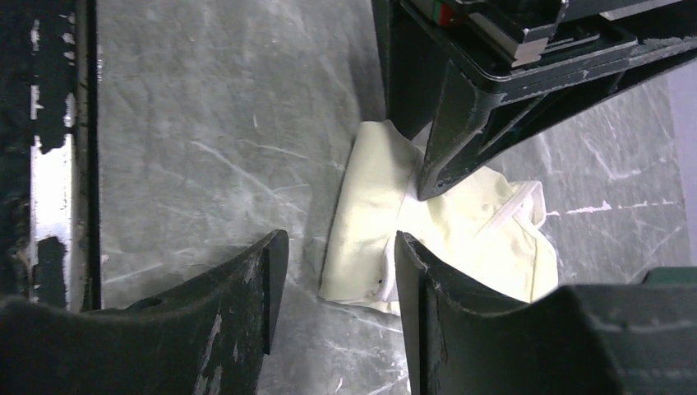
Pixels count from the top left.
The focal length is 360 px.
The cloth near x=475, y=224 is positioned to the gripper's right.
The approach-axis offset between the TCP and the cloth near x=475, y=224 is 4.2cm.
